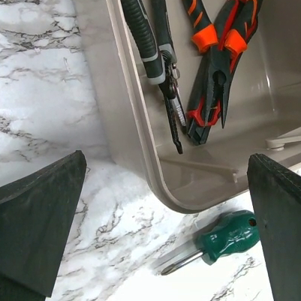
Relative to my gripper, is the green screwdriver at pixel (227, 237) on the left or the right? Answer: Right
